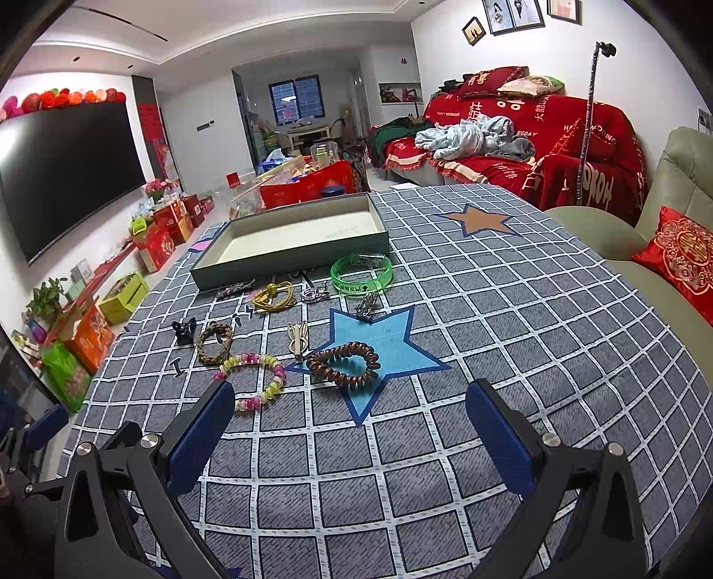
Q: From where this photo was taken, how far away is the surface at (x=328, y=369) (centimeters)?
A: It's about 21.0 centimeters away.
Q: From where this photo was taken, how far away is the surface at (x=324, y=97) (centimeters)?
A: It's about 480.5 centimeters away.
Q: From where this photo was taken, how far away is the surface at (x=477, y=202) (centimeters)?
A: It's about 50.1 centimeters away.
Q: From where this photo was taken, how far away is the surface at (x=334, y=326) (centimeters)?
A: It's about 27.3 centimeters away.
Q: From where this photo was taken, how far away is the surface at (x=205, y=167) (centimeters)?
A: It's about 390.5 centimeters away.
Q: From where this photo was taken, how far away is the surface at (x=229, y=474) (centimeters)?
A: It's about 15.9 centimeters away.
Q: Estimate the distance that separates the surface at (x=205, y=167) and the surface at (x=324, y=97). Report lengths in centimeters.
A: 308.0 centimeters or so.
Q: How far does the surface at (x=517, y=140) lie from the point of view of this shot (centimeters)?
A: Estimated at 124.9 centimeters.
